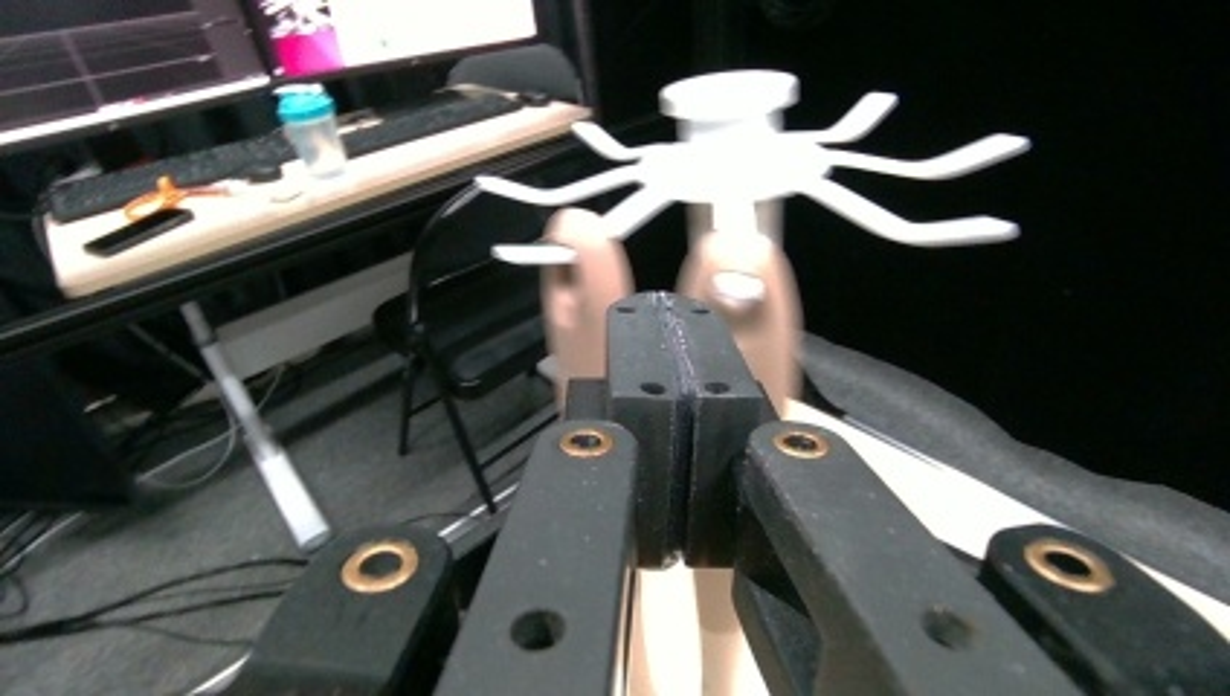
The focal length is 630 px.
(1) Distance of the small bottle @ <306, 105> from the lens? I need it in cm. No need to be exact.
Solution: 113 cm.
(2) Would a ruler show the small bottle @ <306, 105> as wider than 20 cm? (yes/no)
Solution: No.
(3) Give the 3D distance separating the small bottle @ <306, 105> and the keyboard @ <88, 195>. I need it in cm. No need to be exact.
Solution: 45 cm.
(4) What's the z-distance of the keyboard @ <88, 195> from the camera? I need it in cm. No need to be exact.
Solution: 116 cm.
